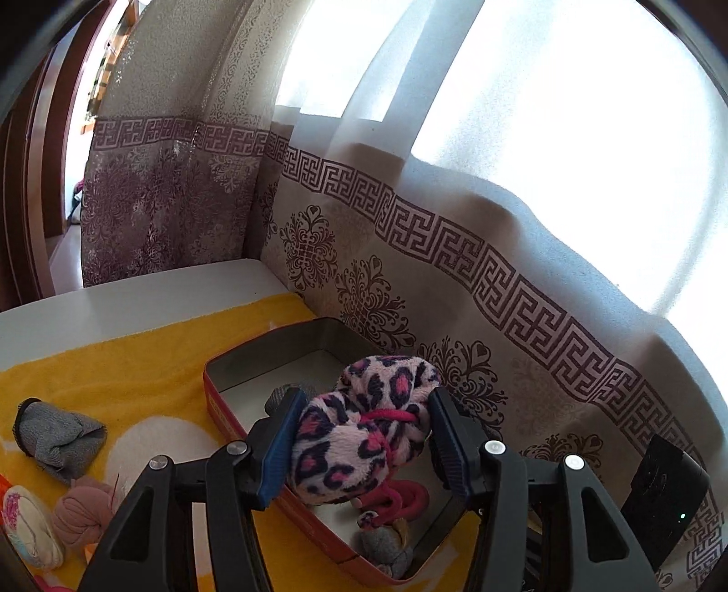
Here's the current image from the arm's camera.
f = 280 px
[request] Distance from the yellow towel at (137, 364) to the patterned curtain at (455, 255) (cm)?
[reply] Approx. 37cm
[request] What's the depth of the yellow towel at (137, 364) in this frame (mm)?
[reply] Approx. 238mm
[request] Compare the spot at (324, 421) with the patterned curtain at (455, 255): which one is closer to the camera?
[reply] The spot at (324, 421)
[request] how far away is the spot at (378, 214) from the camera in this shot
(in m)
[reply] Approx. 0.31m
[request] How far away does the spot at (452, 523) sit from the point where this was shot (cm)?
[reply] Approx. 17cm
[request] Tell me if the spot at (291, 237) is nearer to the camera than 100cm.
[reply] Yes
